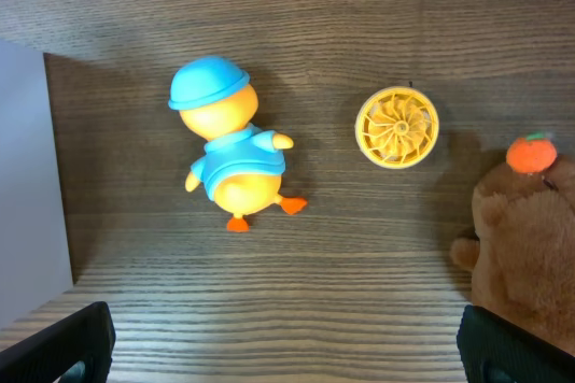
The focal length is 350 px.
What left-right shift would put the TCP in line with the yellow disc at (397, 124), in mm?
Right by 68 mm

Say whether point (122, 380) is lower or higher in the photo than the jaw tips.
Lower

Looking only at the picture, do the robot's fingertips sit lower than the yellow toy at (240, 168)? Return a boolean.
True

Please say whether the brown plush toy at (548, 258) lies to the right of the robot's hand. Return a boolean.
True

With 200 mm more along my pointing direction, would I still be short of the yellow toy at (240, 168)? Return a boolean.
False

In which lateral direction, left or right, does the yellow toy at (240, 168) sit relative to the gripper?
Left

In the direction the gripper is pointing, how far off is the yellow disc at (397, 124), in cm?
Approximately 14.5 cm

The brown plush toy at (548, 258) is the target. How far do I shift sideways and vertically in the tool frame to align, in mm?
Right by 132 mm, down by 33 mm

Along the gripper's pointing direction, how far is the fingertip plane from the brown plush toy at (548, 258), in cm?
Approximately 7.6 cm

